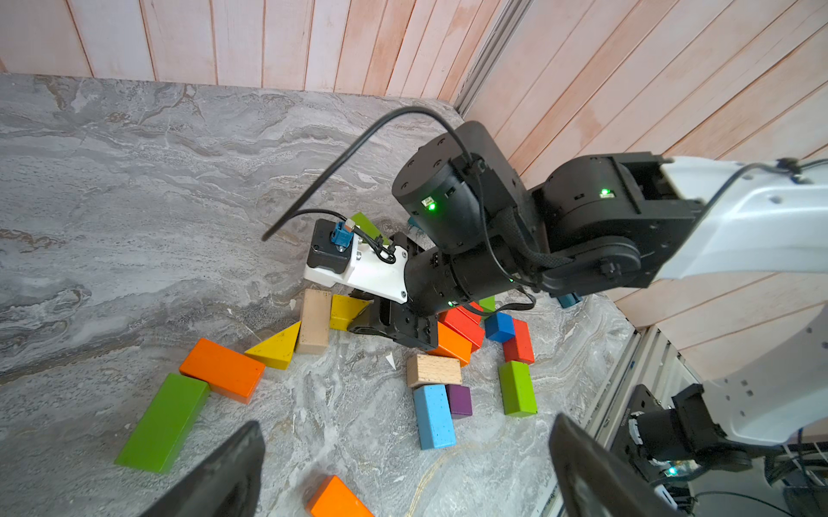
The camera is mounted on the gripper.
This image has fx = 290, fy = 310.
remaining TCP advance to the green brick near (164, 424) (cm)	8.1
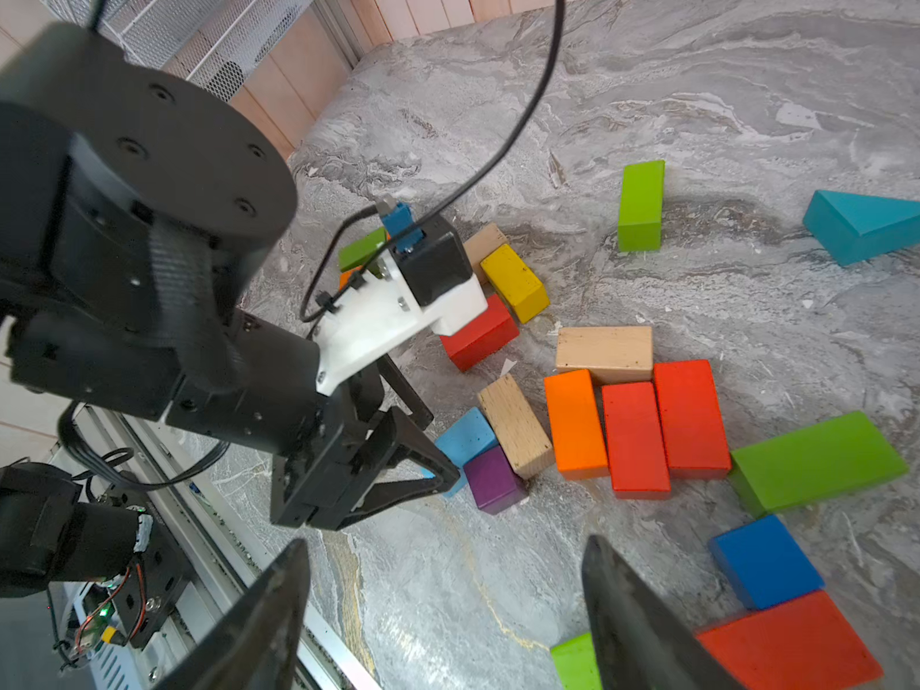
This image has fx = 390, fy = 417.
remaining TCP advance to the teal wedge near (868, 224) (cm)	16.8
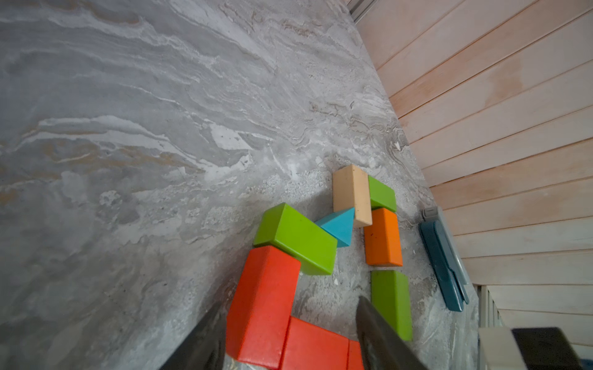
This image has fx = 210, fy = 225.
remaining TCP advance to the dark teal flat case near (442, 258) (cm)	19.5
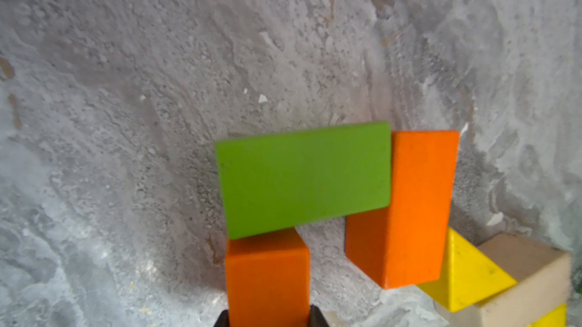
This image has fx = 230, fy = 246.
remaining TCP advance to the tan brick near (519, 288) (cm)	1.7
